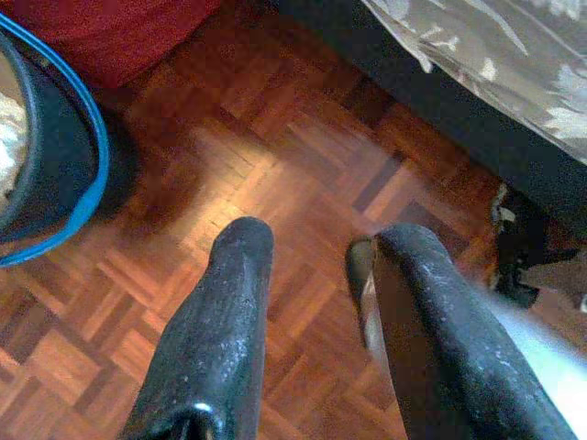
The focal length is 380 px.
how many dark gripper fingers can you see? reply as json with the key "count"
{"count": 2}
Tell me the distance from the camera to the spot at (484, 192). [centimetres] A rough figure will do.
Estimated at 62 cm.
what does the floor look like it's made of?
wood parquet blocks
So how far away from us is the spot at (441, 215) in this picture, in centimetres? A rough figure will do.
63 cm, roughly.
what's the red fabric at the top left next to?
it's next to the dark bin with the blue rim.
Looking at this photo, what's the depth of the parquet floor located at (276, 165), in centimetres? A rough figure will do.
Approximately 65 cm.
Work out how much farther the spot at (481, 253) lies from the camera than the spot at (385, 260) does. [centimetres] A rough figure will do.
The spot at (481, 253) sits 53 cm further back.
